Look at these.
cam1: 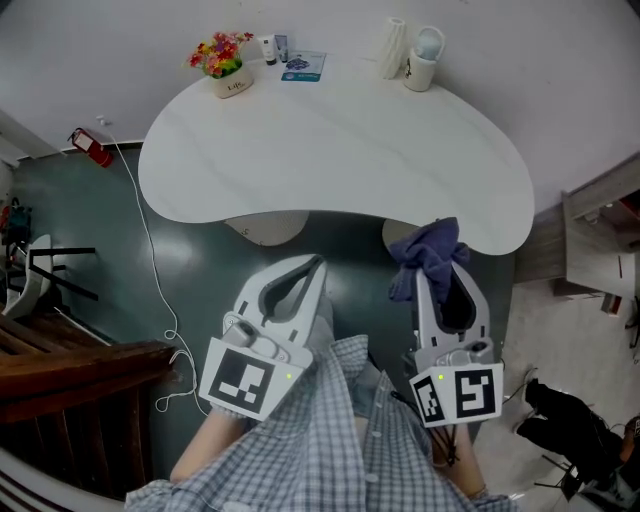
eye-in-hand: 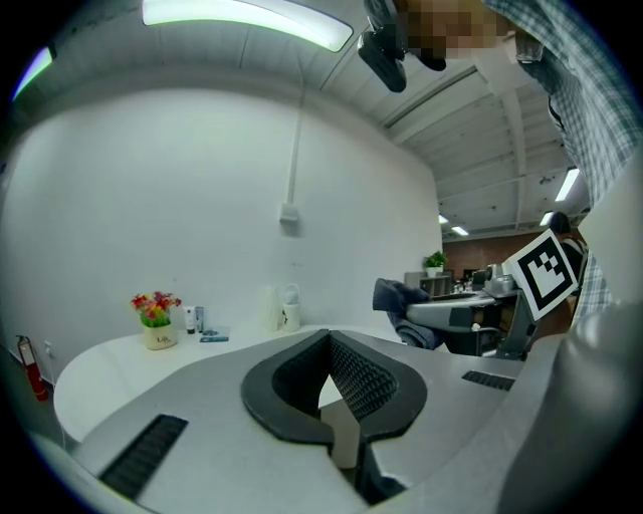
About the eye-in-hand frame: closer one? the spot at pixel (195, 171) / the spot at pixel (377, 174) Between the spot at pixel (195, 171) and the spot at pixel (377, 174), the lens is nearest to the spot at pixel (195, 171).
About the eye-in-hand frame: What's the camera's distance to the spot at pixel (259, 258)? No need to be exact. The distance between the lens and the spot at pixel (259, 258) is 707 mm.
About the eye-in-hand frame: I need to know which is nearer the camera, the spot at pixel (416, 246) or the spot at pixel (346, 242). Measured from the camera, the closer of the spot at pixel (416, 246) and the spot at pixel (346, 242) is the spot at pixel (346, 242).
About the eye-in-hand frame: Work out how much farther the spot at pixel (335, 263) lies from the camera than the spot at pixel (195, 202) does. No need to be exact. The extra depth of the spot at pixel (335, 263) over the spot at pixel (195, 202) is 332 mm.
